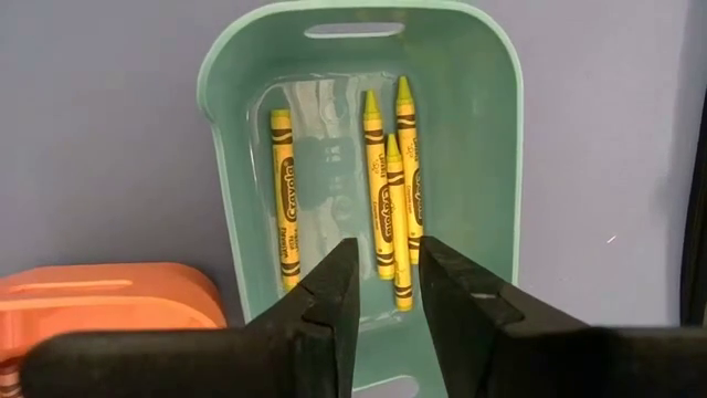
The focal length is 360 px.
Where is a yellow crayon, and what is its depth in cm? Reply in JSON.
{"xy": [393, 159], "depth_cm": 16.7}
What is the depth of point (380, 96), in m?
0.164
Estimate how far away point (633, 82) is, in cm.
20.7
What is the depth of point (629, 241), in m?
0.232
